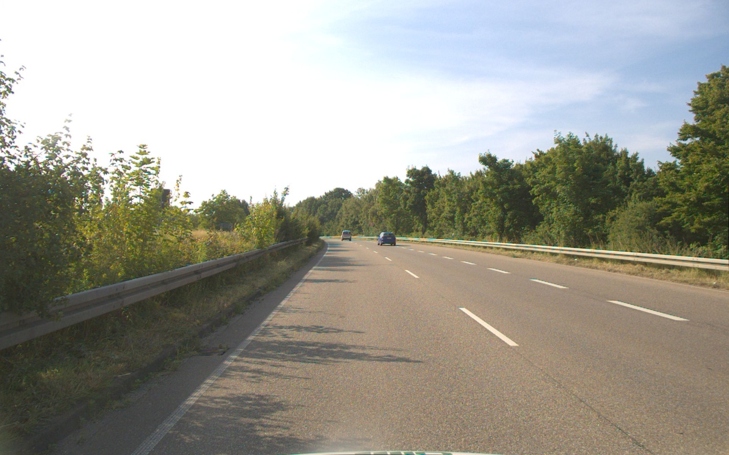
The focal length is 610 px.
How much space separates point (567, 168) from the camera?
34416 mm

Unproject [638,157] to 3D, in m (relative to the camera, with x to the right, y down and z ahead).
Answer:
(18.28, -4.35, 41.88)

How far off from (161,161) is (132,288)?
9.03ft

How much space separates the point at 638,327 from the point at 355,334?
4.77 m

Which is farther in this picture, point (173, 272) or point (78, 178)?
point (173, 272)

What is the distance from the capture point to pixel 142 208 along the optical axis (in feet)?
28.7

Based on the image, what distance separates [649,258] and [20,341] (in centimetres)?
2150

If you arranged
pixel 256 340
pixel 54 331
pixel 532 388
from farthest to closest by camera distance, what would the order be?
pixel 256 340 > pixel 532 388 > pixel 54 331

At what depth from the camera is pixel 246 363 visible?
23.8 ft

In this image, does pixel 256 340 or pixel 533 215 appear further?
pixel 533 215

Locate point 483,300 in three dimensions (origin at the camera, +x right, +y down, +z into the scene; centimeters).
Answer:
(256, 166, 1389)

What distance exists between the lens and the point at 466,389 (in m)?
6.03

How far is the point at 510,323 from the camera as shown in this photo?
1044cm

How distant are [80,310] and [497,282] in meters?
14.5

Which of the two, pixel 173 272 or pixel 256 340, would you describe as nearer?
pixel 256 340

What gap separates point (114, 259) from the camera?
325 inches

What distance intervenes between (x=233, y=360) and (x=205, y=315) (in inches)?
107

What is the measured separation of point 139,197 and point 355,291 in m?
7.57

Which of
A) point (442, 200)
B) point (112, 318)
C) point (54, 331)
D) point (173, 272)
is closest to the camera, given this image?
point (54, 331)

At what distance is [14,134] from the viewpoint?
4.73 metres

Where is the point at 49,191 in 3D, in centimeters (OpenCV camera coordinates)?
(-231, -22, 442)

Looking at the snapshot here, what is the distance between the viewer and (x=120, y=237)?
28.0 feet

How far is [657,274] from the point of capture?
20.7m
